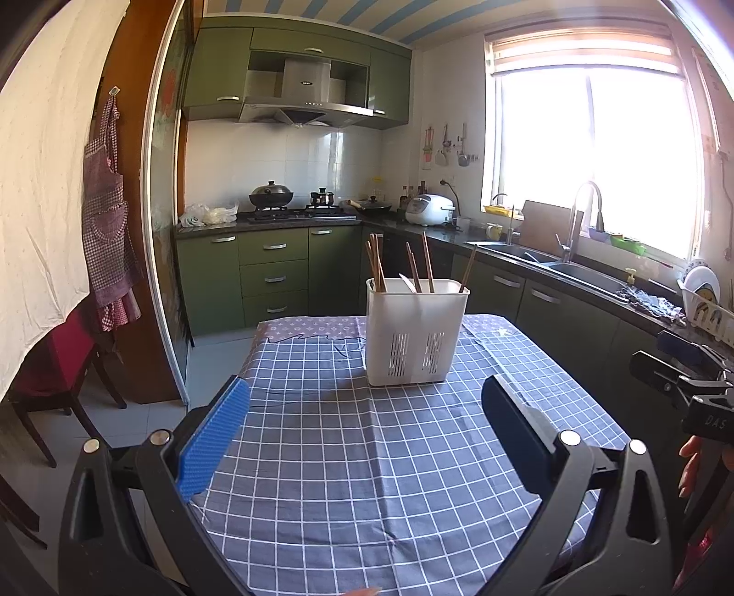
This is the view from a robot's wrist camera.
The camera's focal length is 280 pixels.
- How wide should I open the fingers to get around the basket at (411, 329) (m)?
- Roughly 0.139 m.
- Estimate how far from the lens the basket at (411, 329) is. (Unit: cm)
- Roughly 39.3 cm.
